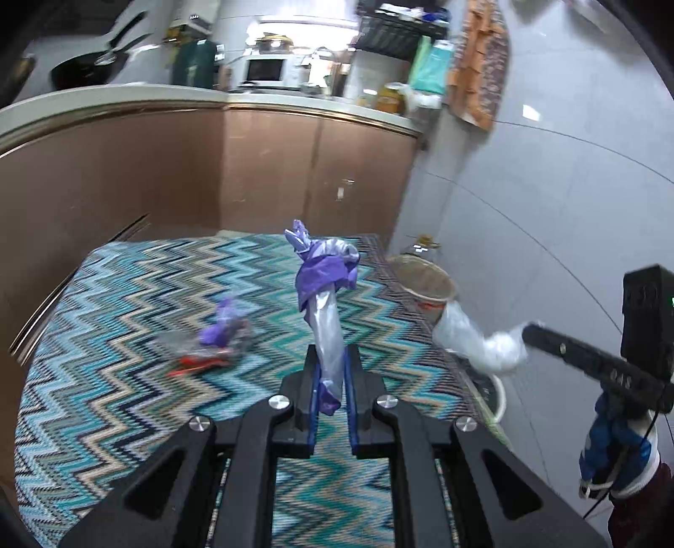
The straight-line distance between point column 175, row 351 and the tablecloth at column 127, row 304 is 0.15 m.
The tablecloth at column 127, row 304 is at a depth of 0.28 m.
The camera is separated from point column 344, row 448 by 0.21 m.
